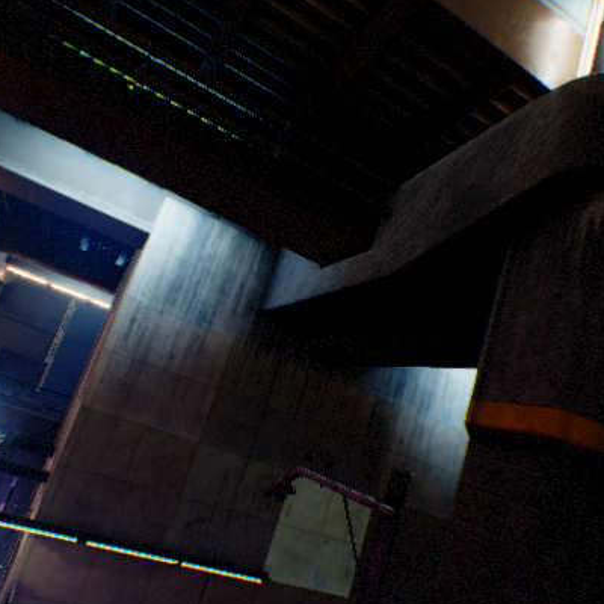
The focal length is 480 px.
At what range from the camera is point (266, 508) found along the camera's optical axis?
13487mm

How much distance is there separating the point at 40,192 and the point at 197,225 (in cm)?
421

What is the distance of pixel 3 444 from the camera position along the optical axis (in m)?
13.1

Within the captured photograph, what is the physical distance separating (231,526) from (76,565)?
400 cm

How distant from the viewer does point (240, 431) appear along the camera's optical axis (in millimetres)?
13435

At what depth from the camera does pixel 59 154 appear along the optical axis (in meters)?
12.3

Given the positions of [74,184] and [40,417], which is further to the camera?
[40,417]

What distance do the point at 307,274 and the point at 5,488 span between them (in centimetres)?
1835

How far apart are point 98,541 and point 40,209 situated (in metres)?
15.1

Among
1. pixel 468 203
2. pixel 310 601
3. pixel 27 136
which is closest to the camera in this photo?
pixel 468 203

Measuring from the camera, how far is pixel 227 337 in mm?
13595

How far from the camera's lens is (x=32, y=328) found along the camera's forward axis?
39.8 m

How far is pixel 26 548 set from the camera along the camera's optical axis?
35.4ft

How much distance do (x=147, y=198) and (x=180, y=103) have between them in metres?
5.75

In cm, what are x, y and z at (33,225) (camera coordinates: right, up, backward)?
(-1244, 347, -2174)

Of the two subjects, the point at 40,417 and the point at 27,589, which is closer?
the point at 27,589

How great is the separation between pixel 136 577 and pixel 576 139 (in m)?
13.0

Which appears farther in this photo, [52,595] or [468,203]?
[52,595]

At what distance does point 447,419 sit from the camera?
1666cm

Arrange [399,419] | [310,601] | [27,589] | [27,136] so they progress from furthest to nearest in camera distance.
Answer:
1. [399,419]
2. [310,601]
3. [27,136]
4. [27,589]

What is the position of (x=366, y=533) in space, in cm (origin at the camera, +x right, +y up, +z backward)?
(194, -721, -1478)

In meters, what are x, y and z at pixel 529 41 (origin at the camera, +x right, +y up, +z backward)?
(3.00, 3.45, -6.83)

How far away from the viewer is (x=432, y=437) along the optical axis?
16.3 meters
